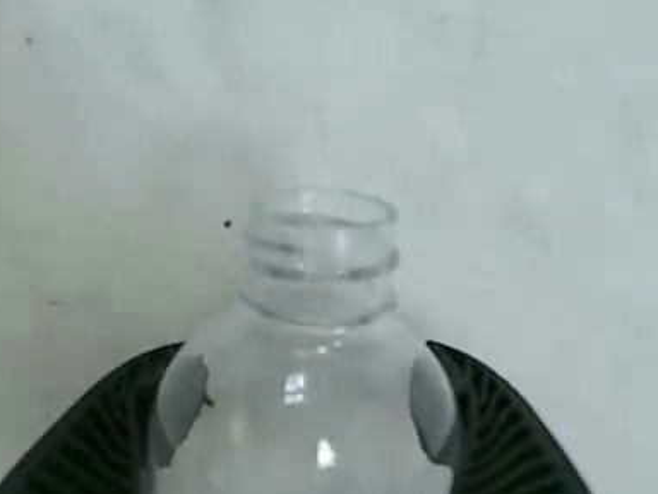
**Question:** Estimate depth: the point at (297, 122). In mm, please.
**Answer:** About 133 millimetres.

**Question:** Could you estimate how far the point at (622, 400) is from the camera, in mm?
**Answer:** 145 millimetres from the camera.

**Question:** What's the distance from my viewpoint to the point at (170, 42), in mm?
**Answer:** That's 130 millimetres.

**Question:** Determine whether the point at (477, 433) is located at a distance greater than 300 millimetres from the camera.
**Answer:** no

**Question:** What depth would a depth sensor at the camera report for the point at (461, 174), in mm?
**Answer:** Roughly 135 millimetres.

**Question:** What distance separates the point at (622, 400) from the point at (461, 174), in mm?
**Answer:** roughly 53 millimetres

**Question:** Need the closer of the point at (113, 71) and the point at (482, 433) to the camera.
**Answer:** The nearer one is the point at (482, 433).

